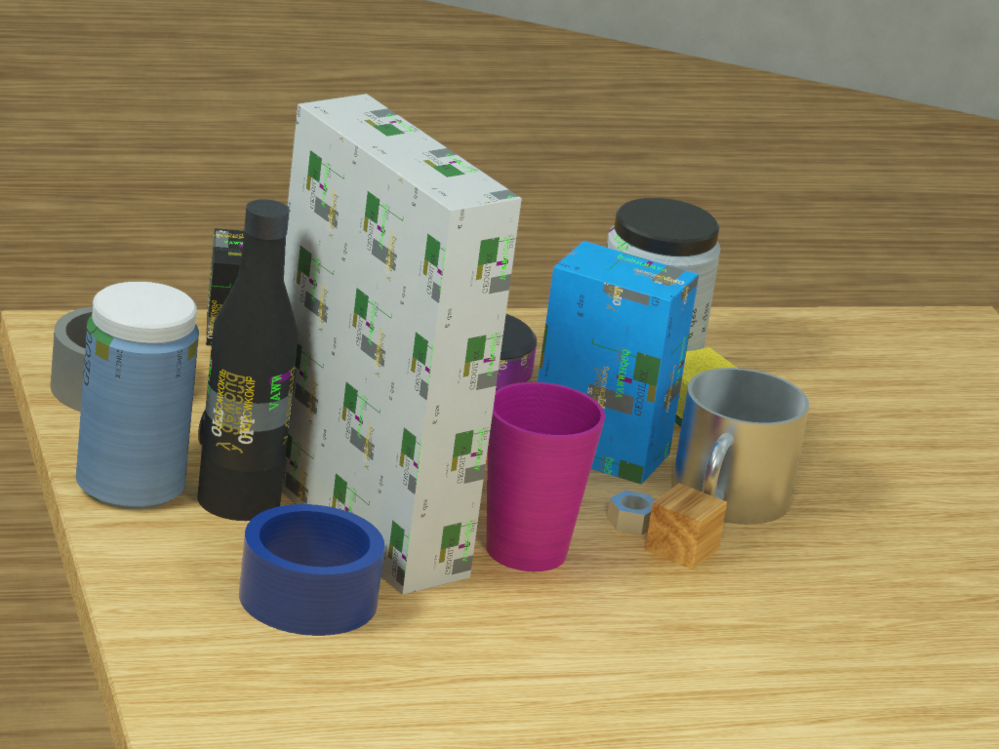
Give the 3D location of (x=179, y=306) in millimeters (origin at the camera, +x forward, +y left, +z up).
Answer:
(2361, 224, 47)

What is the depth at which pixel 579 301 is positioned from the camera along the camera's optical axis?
8.157ft

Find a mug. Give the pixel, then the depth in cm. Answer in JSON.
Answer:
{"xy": [742, 442], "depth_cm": 245.7}

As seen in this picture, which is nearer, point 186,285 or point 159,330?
point 159,330

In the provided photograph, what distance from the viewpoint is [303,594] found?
225.8 centimetres

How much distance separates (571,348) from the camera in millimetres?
2504

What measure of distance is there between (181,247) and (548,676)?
84.71 inches

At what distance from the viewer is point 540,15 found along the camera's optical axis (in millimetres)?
5220

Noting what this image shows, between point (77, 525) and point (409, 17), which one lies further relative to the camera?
point (409, 17)

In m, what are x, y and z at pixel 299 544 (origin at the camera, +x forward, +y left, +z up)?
(2.337, 0.139, -0.118)

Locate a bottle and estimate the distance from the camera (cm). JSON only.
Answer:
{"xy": [251, 376], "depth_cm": 234.9}

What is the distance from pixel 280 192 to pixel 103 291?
2.168 metres

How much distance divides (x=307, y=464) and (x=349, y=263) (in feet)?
0.562

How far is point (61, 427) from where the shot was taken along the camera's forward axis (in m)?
2.493

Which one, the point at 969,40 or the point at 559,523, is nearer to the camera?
the point at 559,523

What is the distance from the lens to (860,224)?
467.2 centimetres

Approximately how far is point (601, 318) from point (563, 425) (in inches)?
4.61

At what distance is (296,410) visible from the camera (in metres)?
2.409

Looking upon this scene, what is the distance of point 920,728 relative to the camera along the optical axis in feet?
7.419
